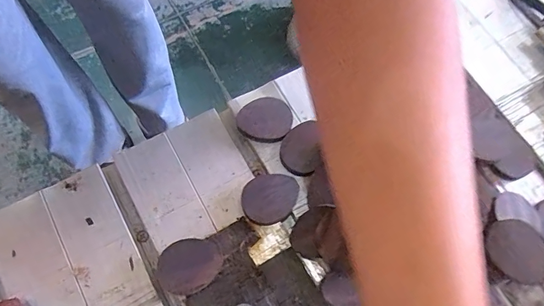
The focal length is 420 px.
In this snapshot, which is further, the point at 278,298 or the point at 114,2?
the point at 114,2

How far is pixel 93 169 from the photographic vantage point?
12.64 inches

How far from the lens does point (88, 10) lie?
69.4 centimetres

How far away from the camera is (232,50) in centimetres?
125.0

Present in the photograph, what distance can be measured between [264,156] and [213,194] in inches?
2.00

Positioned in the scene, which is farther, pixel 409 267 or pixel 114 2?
pixel 114 2

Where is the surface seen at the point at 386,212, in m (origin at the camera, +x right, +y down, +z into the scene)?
(0.049, 0.026, 0.181)

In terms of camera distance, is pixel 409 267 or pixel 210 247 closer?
pixel 409 267

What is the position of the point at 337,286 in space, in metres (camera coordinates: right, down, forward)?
(0.044, 0.089, 0.281)

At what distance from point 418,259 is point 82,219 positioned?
0.243 m

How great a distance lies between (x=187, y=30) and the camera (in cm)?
127.2

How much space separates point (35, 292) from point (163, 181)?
113 mm

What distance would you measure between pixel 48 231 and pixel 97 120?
2.121 ft

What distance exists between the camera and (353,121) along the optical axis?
7.96 inches

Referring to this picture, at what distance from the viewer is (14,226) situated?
0.303 m

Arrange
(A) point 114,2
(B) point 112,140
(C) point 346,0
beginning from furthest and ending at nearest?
(B) point 112,140, (A) point 114,2, (C) point 346,0

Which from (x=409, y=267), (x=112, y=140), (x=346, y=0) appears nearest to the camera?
(x=409, y=267)

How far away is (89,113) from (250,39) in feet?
1.807

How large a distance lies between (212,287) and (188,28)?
1.112m

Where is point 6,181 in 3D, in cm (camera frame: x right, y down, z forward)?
(-67.7, 7.2, 107.2)

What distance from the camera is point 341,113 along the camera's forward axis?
0.689 ft

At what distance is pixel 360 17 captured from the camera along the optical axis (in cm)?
19.9

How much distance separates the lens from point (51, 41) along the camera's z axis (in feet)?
2.438
